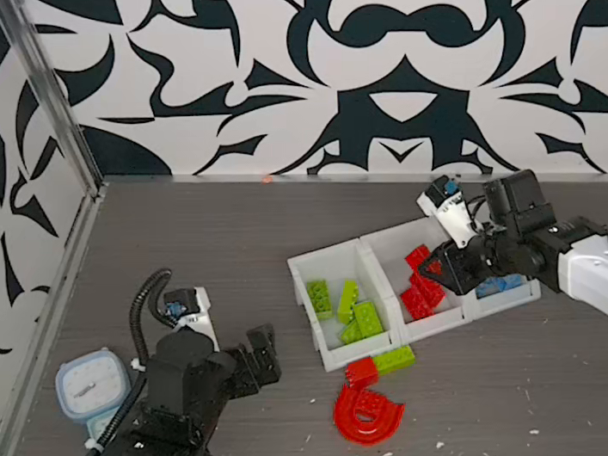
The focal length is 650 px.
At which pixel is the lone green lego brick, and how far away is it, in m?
(318, 289), 1.044 m
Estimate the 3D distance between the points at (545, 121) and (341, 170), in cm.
39.5
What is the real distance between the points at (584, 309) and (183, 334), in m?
0.414
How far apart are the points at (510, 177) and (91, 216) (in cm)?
83.7
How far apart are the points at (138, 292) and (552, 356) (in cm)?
65.8
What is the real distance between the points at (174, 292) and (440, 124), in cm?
63.5
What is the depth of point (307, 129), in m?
1.199
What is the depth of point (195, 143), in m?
1.227
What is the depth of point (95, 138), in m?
1.218
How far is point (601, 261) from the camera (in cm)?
64.7
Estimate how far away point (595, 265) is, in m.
0.646
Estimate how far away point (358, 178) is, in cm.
129.9
